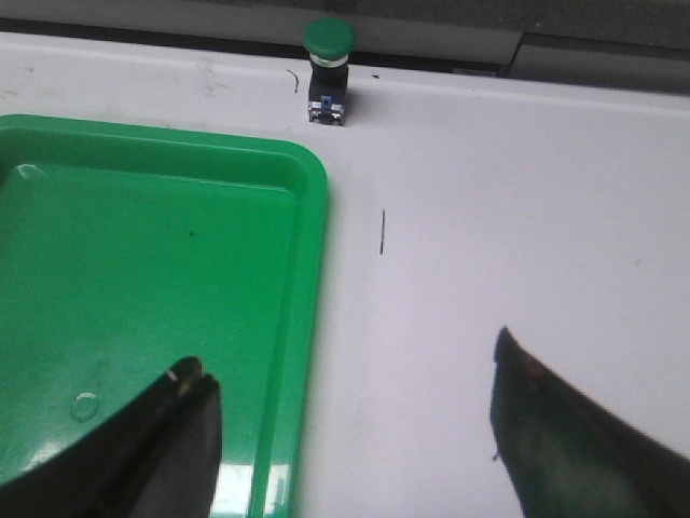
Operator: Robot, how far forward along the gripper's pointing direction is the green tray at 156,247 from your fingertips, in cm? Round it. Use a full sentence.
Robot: The green tray at 156,247 lies ahead of the gripper tips, along the gripper axis, by 25 centimetres.
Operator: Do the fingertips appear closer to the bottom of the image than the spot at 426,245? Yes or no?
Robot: Yes.
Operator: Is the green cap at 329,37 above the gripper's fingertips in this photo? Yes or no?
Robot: Yes.
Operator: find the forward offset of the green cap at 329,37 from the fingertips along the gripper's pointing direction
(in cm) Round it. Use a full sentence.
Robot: The approach-axis offset between the TCP and the green cap at 329,37 is 31 centimetres.
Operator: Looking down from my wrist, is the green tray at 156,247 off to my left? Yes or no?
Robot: yes
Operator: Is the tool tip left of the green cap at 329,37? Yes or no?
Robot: no
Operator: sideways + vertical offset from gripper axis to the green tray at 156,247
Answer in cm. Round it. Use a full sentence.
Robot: In the gripper's own frame, pointing the fingers straight at the green tray at 156,247 calls for a shift of 14 centimetres left and 6 centimetres down.
